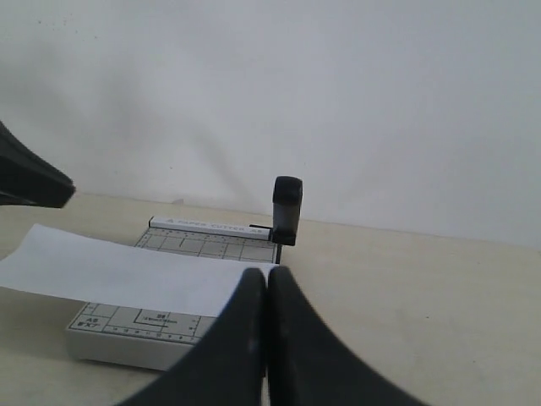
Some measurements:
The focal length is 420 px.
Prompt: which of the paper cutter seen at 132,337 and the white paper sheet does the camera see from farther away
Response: The white paper sheet.

